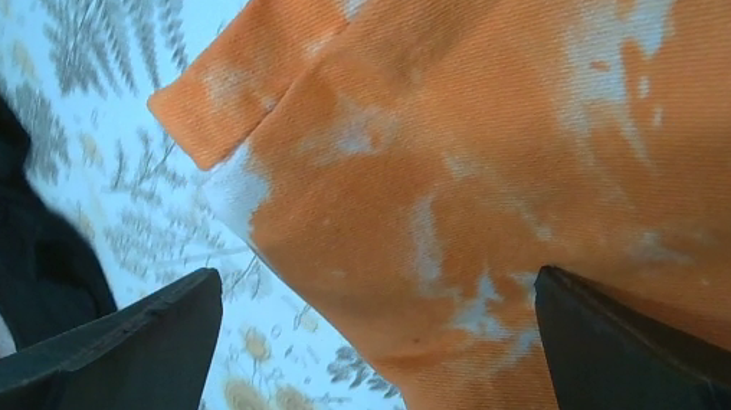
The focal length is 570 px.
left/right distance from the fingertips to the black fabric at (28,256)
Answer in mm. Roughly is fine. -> Left: 238 millimetres.
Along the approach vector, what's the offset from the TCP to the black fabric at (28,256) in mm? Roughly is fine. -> 135 millimetres.
